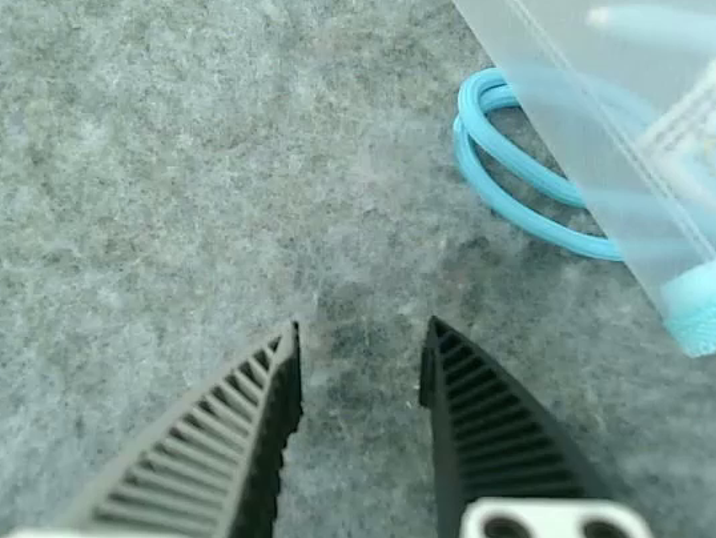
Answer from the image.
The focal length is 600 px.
**Question:** Depth estimate for pixel [485, 213], please. In centimeters, please. A rough figure will do. Leave out the unit.
**Answer:** 16

**Question:** Give the depth of pixel [196, 297] relative to the camera. In centimeters, please. A rough figure will do. Leave out the unit.
**Answer:** 16

**Question:** Not the pixel distance, the real one: how far is pixel [485, 213] from pixel [196, 297]? In centimeters, please. A rough figure will do. Leave out the unit.
**Answer:** 8

**Question:** Looking at this photo, what's the depth of pixel [595, 115]? In centimeters, please. A rough figure will do. Leave out the unit.
**Answer:** 16

